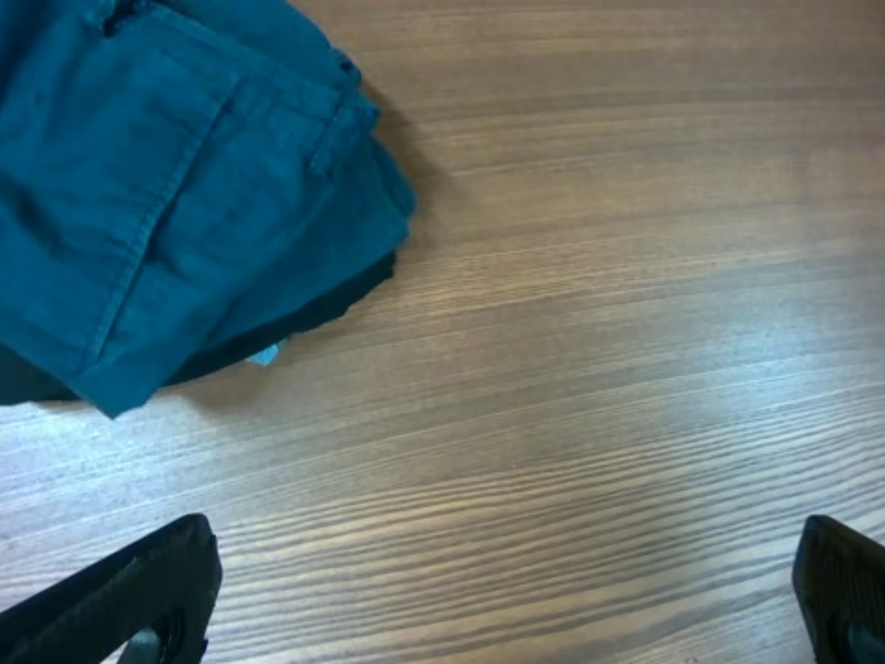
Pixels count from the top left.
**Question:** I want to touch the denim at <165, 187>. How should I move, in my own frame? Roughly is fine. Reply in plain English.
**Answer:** Should be 170 millimeters to the left, 8 millimeters up and 221 millimeters forward.

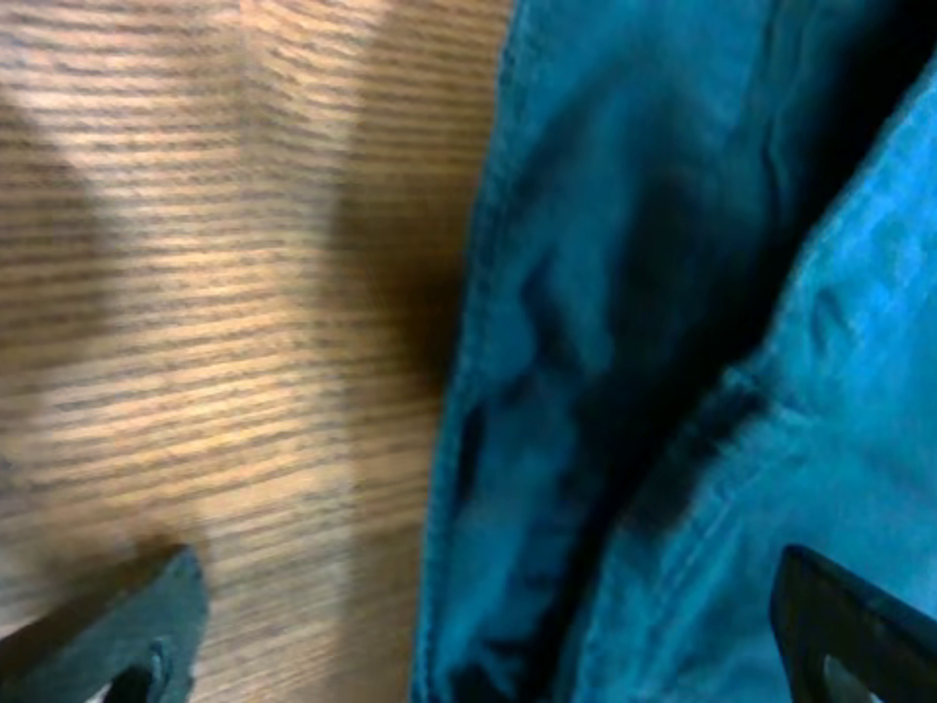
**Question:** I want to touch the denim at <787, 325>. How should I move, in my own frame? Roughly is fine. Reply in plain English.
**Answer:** Should be 72 millimeters to the right, 11 millimeters up and 68 millimeters forward.

